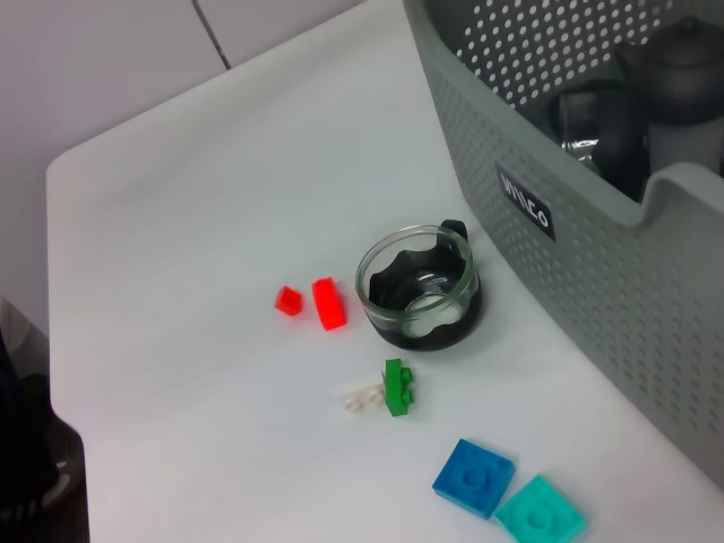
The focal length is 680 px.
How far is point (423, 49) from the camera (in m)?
0.386
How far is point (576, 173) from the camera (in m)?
0.269
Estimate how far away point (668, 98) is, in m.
0.473
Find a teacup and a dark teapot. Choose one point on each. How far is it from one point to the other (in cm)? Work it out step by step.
Teacup: at (421, 289), depth ~ 45.8 cm
Dark teapot: at (679, 68), depth ~ 46.6 cm
Offset across the image ~ 22.9 cm
Depth offset = 46.6 - 45.8 = 0.8 cm
Straight-line distance = sqrt(offset across the image**2 + depth offset**2) = sqrt(22.9**2 + 0.8**2) = 22.9 cm
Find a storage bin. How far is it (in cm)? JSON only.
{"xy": [588, 226], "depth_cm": 28.8}
